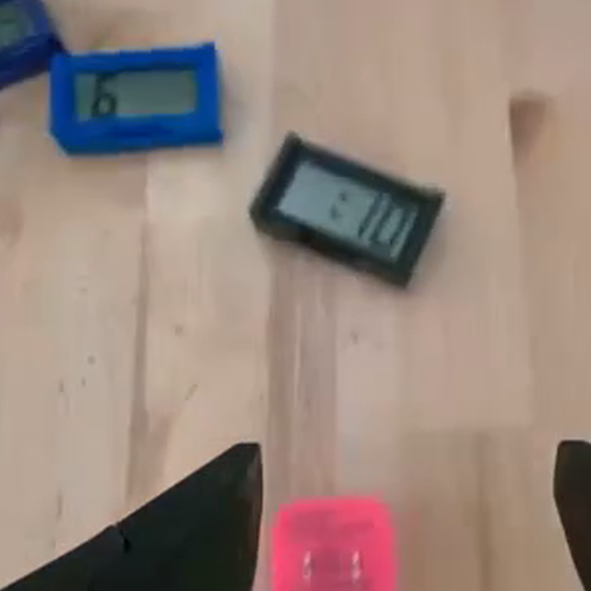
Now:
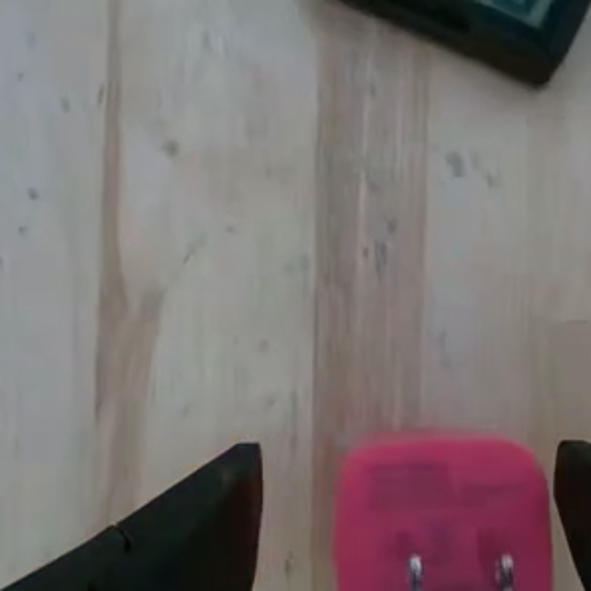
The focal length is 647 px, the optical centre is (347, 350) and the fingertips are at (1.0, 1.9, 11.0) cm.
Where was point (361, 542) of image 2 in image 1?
[289, 557]
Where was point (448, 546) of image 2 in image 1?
[340, 561]
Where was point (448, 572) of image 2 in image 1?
[339, 575]
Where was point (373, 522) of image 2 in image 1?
[297, 545]
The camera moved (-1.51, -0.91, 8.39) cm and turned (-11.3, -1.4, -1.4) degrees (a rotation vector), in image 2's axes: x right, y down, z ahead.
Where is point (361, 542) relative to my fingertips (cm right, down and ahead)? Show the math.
Same point in image 1: (289, 557)
Lens distortion: small
Without the rotation = (289, 557) rotated by (11.3, 1.4, 1.4) degrees = (304, 422)
Disparity in y = 422 - 542 = -120 px
Pixels from centre = 422 - 350 = 72 px
Depth = (focal length * move down - pixels from centre * move ahead) / disparity = (647 * (-0.91) - 72 * 8.39) / (-120) = (-588.77 - 604.08) / (-120) = -1192.85 / (-120) = 9.9 cm
Right of the camera = (x - centre x) * depth / focal length = (361 - 347) * 9.9 / 647 = 0.2 cm
Down from the camera = (y - centre y) * depth / focal length = (542 - 350) * 9.9 / 647 = 2.9 cm
From the fingertips = (right, down, depth) - fingertips = (0.2, 2.9, 9.9) - (1.0, 1.9, 11.0) = (-0.8, 1.0, -1.1) cm
Is that point where the fingertips would close? yes
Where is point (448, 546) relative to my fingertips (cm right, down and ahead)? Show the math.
Same point in image 1: (340, 561)
Lens distortion: small
Without the rotation = (340, 561) rotated by (11.3, 1.4, 1.4) degrees = (352, 427)
Disparity in y = 427 - 546 = -119 px
Pixels from centre = 427 - 350 = 77 px
Depth = (focal length * move down - pixels from centre * move ahead) / disparity = (647 * (-0.91) - 77 * 8.39) / (-119) = (-588.77 - 646.03) / (-119) = -1234.8 / (-119) = 10.4 cm
Right of the camera = (x - centre x) * depth / focal length = (448 - 347) * 10.4 / 647 = 1.6 cm
Down from the camera = (y - centre y) * depth / focal length = (546 - 350) * 10.4 / 647 = 3.2 cm
From the fingertips = (right, down, depth) - fingertips = (1.6, 3.2, 10.4) - (1.0, 1.9, 11.0) = (0.6, 1.3, -0.6) cm
Is that point where the fingertips would close? yes
